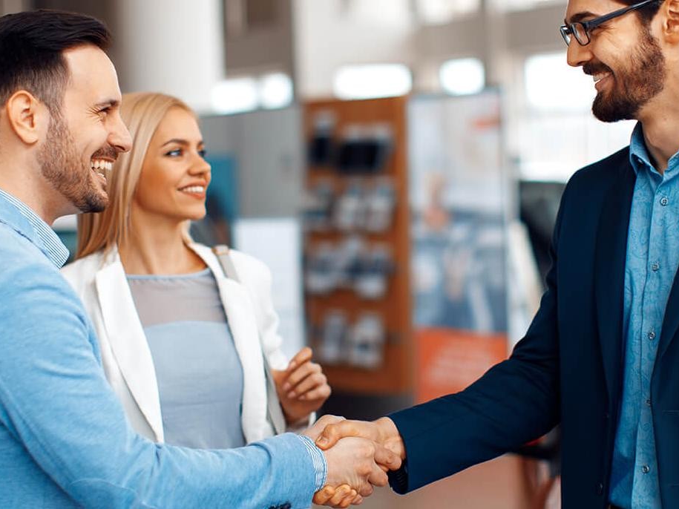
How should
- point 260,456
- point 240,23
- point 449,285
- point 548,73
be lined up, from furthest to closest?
point 240,23, point 548,73, point 449,285, point 260,456

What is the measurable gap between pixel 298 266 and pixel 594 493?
5.27 metres

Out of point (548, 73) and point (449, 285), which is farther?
point (548, 73)

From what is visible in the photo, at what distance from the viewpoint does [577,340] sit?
78.3 inches

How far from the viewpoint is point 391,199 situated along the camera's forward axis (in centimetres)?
706

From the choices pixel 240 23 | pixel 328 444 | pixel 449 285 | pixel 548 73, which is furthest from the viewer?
pixel 240 23

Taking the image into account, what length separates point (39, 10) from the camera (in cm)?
176

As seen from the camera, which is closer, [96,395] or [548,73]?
[96,395]

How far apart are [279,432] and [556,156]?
11.5 m

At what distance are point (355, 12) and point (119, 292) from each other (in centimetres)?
1373

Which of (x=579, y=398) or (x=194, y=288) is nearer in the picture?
(x=579, y=398)

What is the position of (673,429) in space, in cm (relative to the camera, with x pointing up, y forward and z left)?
(-28, 176, -53)

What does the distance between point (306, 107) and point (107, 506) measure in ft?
20.2

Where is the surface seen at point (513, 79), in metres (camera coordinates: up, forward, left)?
(2.24, 14.15, -2.21)

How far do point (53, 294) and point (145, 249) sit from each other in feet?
3.75

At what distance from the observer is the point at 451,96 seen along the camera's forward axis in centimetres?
658

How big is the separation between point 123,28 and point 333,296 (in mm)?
2325

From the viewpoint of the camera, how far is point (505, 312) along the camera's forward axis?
6353mm

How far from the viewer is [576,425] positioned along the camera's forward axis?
6.53 ft

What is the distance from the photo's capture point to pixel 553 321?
7.26 feet

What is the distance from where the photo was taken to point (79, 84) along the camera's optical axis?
171 centimetres

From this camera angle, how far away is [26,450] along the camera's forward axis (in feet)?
5.08

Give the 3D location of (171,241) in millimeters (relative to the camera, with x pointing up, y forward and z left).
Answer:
(31, 2692, 405)
